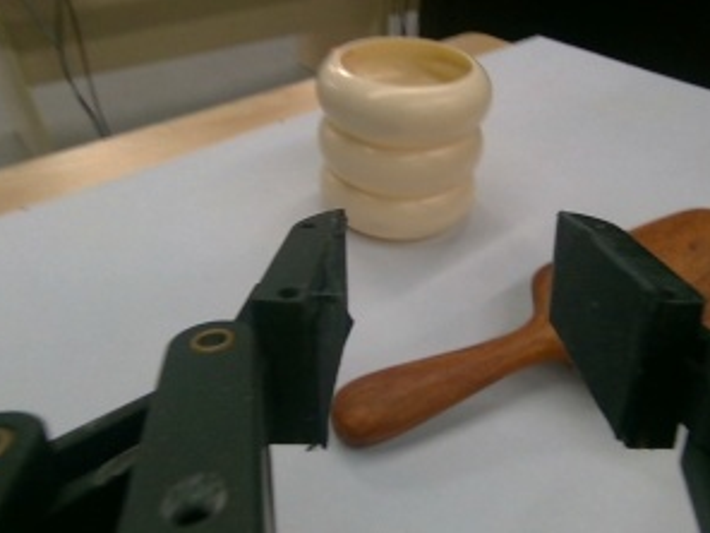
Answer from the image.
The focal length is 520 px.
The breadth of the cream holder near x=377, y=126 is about 95 mm.
